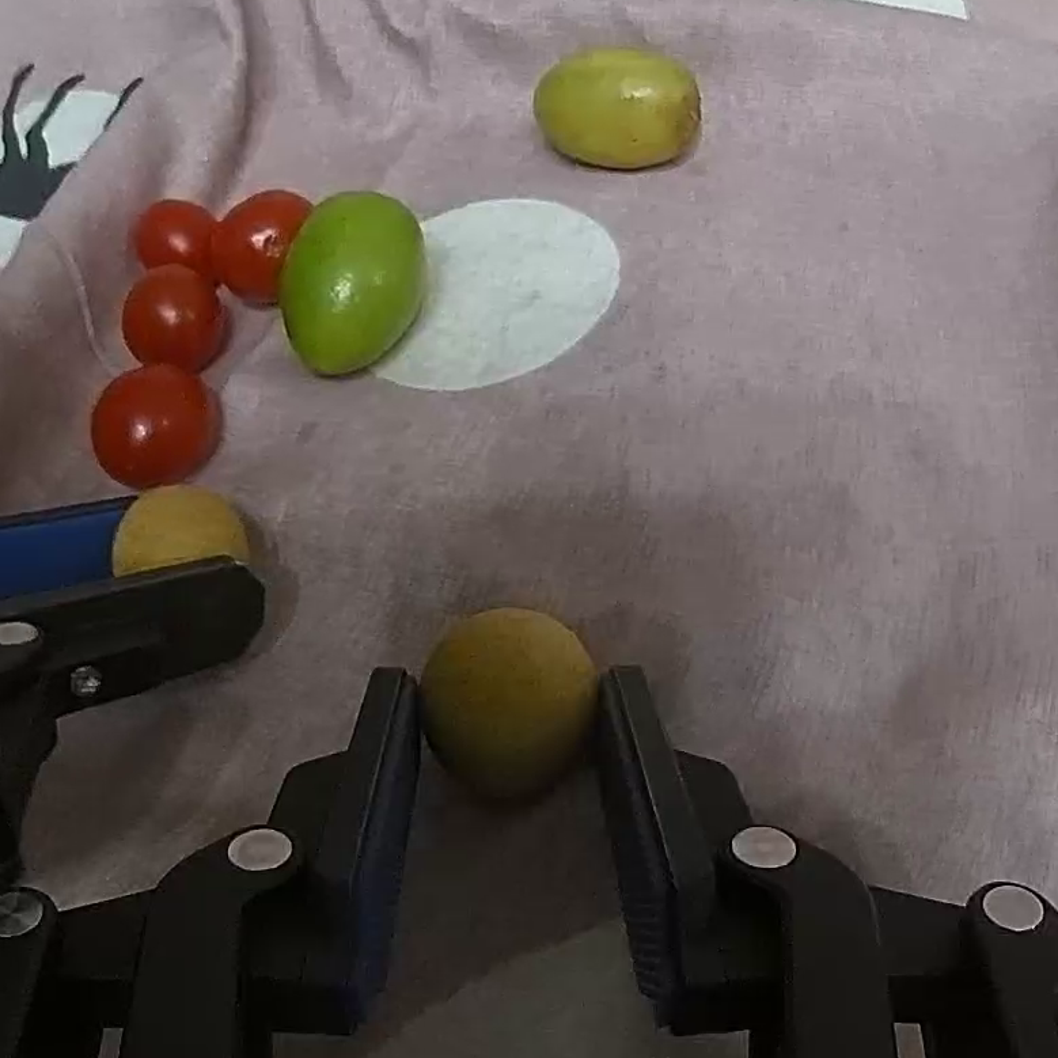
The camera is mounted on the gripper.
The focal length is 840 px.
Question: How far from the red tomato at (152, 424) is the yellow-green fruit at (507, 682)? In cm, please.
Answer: 10 cm or so.

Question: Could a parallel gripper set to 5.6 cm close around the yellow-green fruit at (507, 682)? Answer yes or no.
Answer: yes

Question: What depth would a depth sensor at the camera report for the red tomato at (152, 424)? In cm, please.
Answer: It's 17 cm away.

